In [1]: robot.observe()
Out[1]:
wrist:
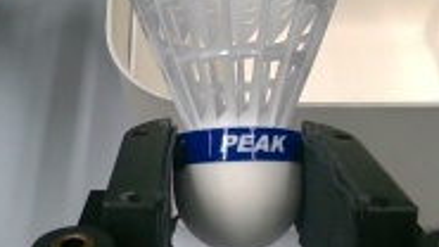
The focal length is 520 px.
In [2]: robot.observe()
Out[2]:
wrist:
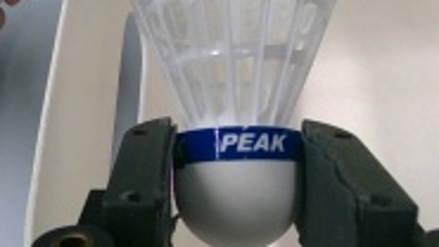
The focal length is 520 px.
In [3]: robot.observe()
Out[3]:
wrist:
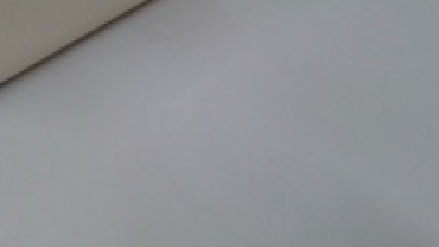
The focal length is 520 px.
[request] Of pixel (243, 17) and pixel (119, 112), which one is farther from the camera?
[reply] pixel (243, 17)
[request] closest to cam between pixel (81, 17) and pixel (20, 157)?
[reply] pixel (20, 157)
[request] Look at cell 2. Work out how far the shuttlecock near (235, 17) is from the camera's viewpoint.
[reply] 7.9 centimeters
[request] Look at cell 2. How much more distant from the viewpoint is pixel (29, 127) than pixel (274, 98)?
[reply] 22.0 centimeters
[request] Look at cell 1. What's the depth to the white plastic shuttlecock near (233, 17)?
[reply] 8.3 centimeters
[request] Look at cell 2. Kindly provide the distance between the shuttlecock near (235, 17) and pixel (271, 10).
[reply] 0.6 centimeters
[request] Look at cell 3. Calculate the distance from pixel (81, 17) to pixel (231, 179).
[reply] 17.7 centimeters
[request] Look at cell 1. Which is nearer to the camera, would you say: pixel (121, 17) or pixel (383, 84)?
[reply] pixel (121, 17)
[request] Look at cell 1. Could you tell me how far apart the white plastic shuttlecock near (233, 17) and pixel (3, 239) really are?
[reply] 26.7 centimeters
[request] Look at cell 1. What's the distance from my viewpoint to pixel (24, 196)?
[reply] 31.4 centimeters
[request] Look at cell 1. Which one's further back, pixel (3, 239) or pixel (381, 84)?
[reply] pixel (381, 84)
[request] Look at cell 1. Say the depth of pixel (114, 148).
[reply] 33.7 centimeters
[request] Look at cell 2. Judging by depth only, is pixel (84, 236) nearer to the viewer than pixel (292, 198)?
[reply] yep
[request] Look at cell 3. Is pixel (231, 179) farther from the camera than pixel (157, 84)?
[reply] nope
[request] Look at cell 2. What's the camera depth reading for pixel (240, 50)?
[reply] 8.1 centimeters
